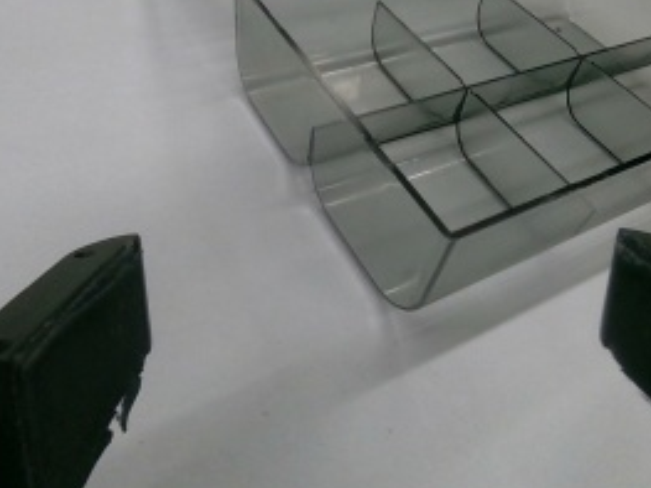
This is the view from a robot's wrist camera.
In this image, the depth of the spot at 533,80 is roughly 7.9 in.
In this image, the depth of the spot at 204,211 is roughly 6.7 in.
In this image, the depth of the spot at 337,132 is roughly 5.8 in.
In this image, the depth of the spot at 553,377 is roughly 6.0 in.
In this image, the depth of the spot at 436,333 is roughly 6.1 in.
In this image, the depth of the spot at 167,1 is roughly 9.4 in.
Measured in 3D, the distance from the spot at 533,80 to the spot at 50,293 is 7.3 in.
The straight-line distance between the spot at 167,1 and the spot at 204,211 is 4.9 in.
